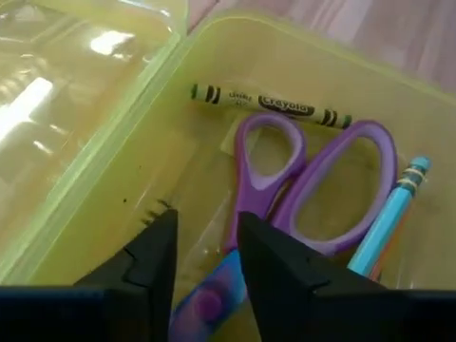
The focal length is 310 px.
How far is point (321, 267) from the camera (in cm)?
6.6
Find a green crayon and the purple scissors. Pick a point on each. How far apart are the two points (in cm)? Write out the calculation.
Green crayon: pixel (206, 93), depth ≈ 15.3 cm
Purple scissors: pixel (213, 300), depth ≈ 11.4 cm
Difference across the image ≈ 8.7 cm
Depth difference = 15.3 - 11.4 = 3.9 cm
Total distance = √(difference across the image² + depth difference²) = √(8.7² + 3.9²) = 9.5 cm
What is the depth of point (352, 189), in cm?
14.8
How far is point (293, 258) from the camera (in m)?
0.071
